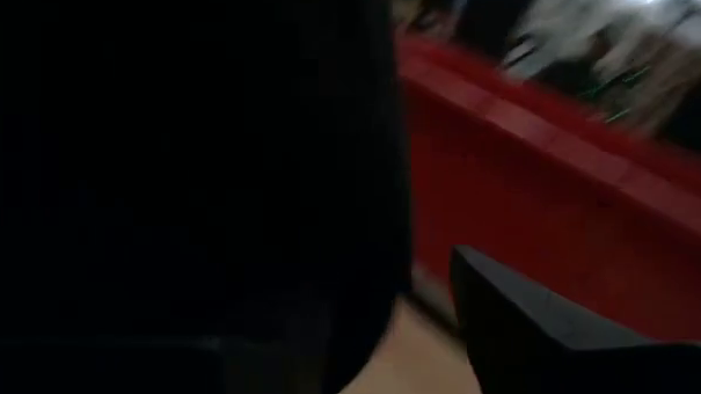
[INFO] depth reading for the point at 518,191: 34.9 centimetres
[INFO] the point at 420,364 distance to camera: 38.2 centimetres
[INFO] less depth (the point at 540,177 vs the point at 661,70): The point at 540,177
[INFO] estimated depth of the point at 647,51: 269.5 centimetres
[INFO] depth of the point at 576,81: 290.8 centimetres
[INFO] the point at 655,208 distance from viewpoint: 28.3 centimetres
